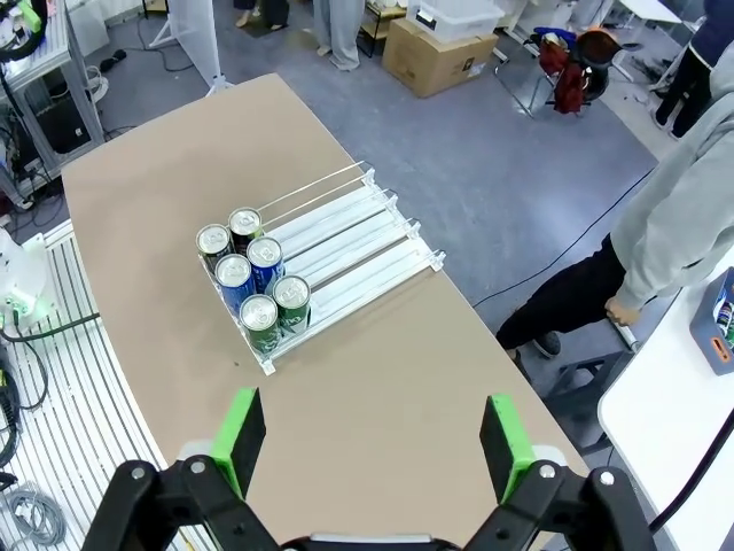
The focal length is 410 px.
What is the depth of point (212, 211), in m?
0.759
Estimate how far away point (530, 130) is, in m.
2.327
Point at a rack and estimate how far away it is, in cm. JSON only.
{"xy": [352, 246], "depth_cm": 76.4}
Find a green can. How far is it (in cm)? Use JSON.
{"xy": [291, 293], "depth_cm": 56.3}
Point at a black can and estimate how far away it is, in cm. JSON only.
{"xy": [212, 238], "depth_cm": 59.8}
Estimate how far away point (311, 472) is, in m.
0.594
